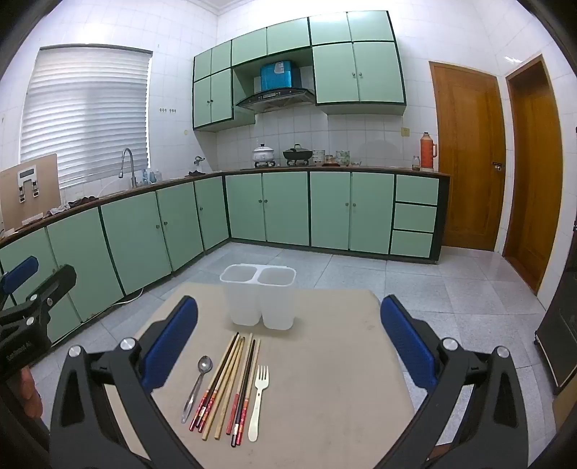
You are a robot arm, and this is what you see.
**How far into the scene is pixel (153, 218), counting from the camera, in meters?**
Approximately 1.440 m.

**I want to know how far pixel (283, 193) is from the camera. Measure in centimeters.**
Its depth is about 199.7 cm.

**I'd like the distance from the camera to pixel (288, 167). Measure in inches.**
Maybe 75.4 in.

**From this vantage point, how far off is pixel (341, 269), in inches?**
Somewhere near 68.1 in.

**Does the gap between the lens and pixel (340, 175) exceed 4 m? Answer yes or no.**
No.

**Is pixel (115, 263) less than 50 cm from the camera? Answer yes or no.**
No.

